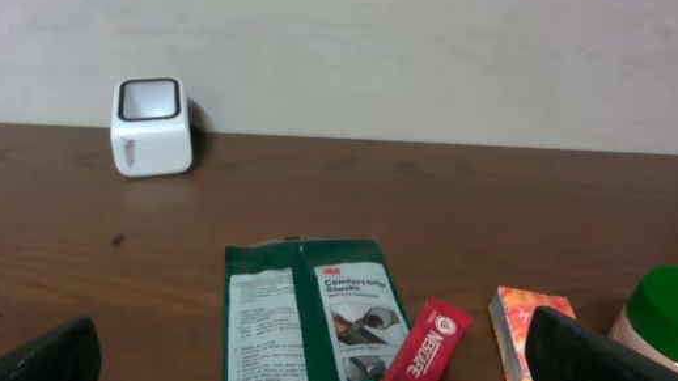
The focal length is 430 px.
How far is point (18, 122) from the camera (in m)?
0.649
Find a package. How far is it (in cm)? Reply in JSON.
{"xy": [309, 341], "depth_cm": 28.6}
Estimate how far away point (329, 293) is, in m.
0.325
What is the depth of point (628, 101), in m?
0.555
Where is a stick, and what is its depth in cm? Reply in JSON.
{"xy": [415, 369], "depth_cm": 26.3}
